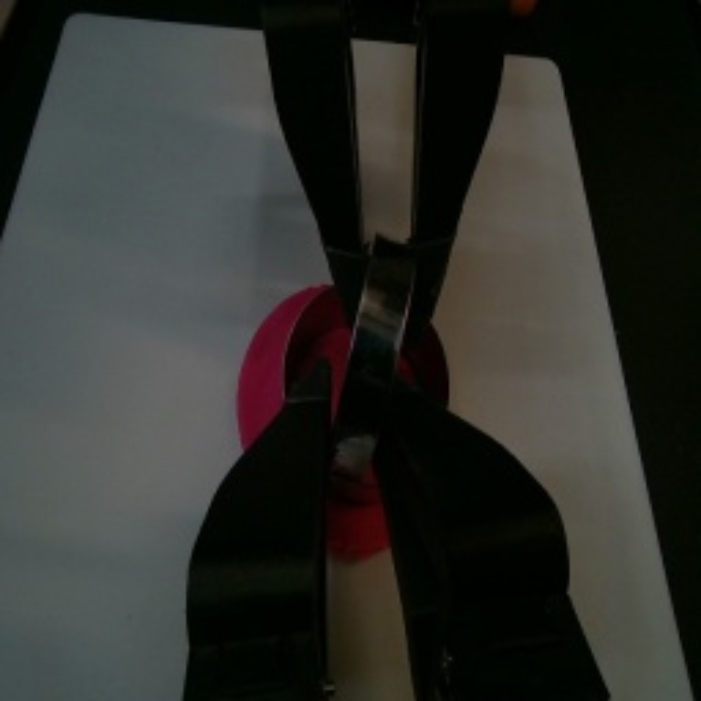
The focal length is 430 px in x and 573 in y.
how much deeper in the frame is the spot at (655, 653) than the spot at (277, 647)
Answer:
6.4 cm.
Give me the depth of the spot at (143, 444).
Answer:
Roughly 12.6 cm.
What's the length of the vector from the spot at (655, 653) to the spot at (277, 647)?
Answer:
I get 13.0 cm.
